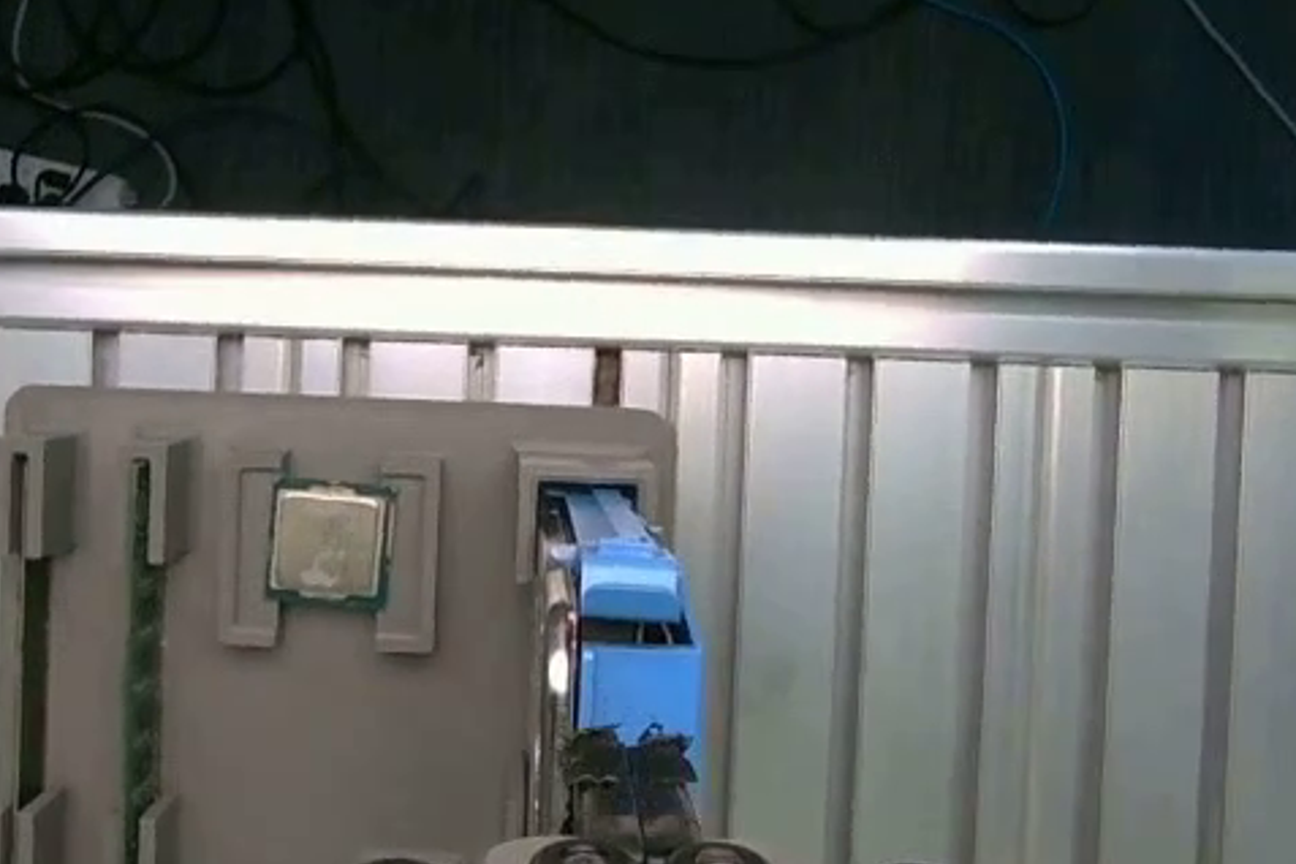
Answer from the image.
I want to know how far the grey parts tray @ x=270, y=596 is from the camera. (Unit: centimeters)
32.2 centimeters
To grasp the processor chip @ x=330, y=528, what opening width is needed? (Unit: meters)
0.034 meters
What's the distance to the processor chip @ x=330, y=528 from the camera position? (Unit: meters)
0.319 meters
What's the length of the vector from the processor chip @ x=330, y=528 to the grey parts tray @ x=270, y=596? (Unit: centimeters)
2.8 centimeters
